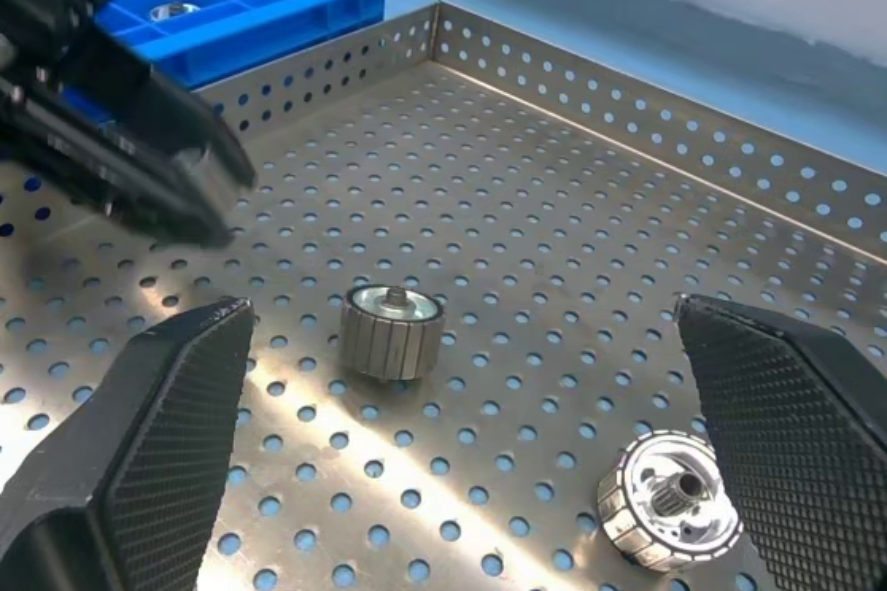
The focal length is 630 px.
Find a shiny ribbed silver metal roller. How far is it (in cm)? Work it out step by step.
Position in the image: (391, 324)
Endpoints: (343, 322), (439, 344)
Span in the image = sqrt((439 - 343)**2 + (344 - 322)**2) = 98 px
Real span ~ 3.5 cm
Distance = focal length * real span / span in the image = 630 * 3.5 / 98 = 22.5 cm
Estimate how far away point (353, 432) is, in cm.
22.0
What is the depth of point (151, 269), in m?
0.27
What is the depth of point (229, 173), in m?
0.25
